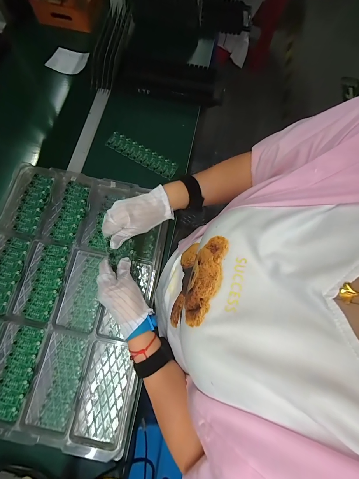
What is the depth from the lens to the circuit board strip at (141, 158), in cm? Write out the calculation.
Edges: (109, 137), (175, 173)
Actual size across the view ≈ 22.5 cm
Size in the image = √((175 − 109)² + (173 − 137)²) = 75 px
Focal length ≈ 220 px
Distance from the camera = focal length × actual size / size in the image = 220 × 22.5 / 75 = 66.0 cm
